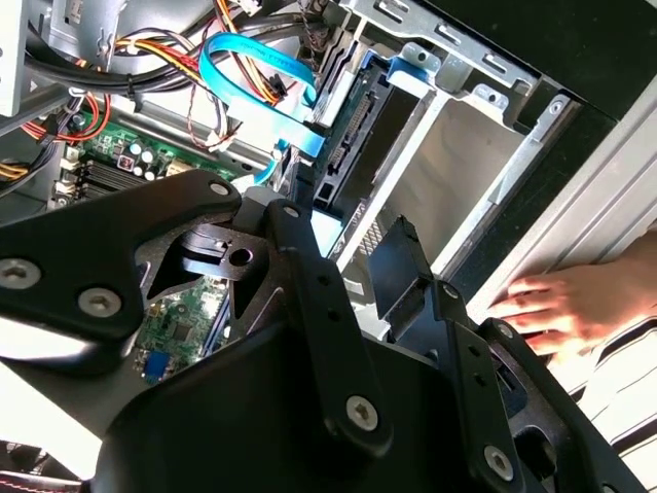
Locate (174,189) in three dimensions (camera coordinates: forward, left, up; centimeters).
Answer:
(10.0, 3.8, 1.4)

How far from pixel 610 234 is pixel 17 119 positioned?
497 millimetres

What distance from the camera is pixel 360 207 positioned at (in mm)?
202

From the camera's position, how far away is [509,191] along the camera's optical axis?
0.594ft

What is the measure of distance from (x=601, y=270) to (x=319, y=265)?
1.399 ft

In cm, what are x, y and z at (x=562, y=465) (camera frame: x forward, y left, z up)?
(8.8, -5.1, -4.8)

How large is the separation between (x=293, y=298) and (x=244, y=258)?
0.04 meters

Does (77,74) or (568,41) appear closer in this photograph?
(568,41)

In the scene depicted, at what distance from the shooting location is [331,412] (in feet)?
0.20

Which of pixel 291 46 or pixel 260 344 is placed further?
pixel 291 46

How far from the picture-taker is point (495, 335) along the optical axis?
0.12 m

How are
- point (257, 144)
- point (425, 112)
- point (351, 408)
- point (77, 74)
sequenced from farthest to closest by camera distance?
point (257, 144)
point (77, 74)
point (425, 112)
point (351, 408)

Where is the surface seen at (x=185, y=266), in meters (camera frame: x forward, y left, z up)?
(0.106, 0.037, -0.005)

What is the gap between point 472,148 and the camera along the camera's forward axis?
244 mm

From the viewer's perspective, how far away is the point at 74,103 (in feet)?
0.89

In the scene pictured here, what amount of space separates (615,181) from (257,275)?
399mm

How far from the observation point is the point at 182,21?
279mm

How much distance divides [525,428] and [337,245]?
0.421 ft

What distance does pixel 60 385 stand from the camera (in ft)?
0.20

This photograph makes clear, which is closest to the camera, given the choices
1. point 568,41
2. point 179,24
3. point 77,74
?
point 568,41

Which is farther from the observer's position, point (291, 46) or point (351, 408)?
point (291, 46)

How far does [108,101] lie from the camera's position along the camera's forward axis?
0.910ft

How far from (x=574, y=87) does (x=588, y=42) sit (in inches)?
0.62
